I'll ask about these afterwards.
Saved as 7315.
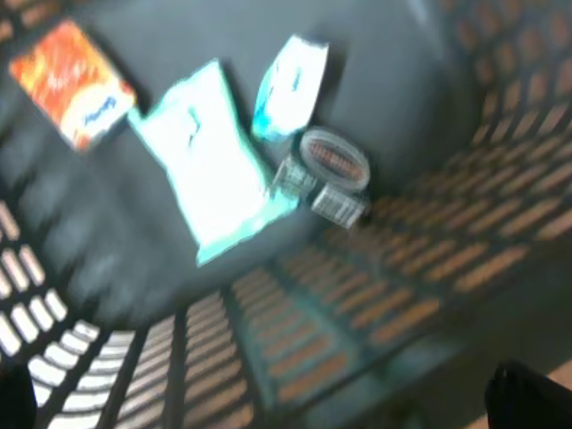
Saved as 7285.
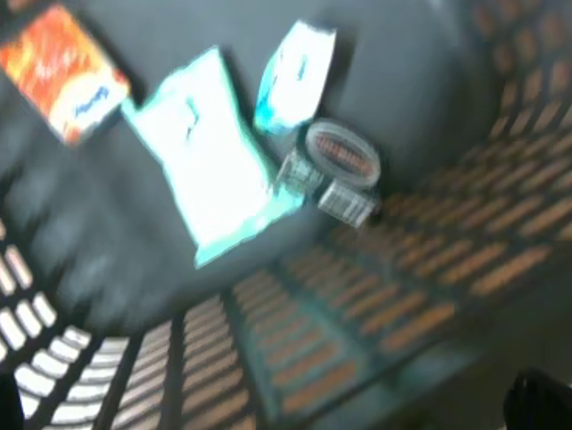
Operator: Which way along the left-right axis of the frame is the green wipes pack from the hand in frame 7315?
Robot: left
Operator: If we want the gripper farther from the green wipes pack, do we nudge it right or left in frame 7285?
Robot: right
